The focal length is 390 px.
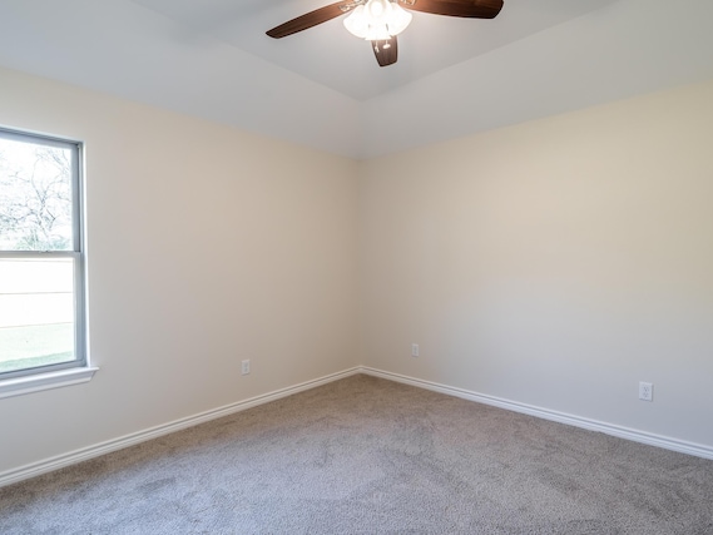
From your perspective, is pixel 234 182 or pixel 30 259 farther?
pixel 234 182

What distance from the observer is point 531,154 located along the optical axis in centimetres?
306

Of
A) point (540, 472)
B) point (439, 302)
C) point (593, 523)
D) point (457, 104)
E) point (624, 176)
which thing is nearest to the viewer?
point (593, 523)

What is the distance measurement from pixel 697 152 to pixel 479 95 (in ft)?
4.81

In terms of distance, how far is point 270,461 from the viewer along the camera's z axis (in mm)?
2429

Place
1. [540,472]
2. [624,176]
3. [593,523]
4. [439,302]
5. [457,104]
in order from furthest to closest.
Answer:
1. [439,302]
2. [457,104]
3. [624,176]
4. [540,472]
5. [593,523]

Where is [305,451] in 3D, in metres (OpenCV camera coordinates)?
(-0.33, 1.21, 2.55)

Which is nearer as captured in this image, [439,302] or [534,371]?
[534,371]

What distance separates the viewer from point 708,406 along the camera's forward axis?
2.35m

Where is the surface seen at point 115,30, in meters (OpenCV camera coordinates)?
(-1.35, -1.33, 2.21)

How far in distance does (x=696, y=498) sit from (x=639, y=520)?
0.45m

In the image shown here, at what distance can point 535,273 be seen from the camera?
3.07 meters

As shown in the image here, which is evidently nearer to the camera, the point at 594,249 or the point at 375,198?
the point at 594,249

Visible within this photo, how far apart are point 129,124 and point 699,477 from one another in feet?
13.6

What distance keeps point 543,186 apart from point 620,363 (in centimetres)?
143

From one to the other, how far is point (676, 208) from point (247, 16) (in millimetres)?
2916

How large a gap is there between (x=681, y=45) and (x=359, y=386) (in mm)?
3519

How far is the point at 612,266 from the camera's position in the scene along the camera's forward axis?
8.86 ft

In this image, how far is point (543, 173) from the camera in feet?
9.88

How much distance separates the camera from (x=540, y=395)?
305 cm

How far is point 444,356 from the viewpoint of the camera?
3.65m

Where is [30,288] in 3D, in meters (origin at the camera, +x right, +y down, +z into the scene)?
(-1.99, 0.13, 2.43)

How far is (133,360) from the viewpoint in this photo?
2.71 metres
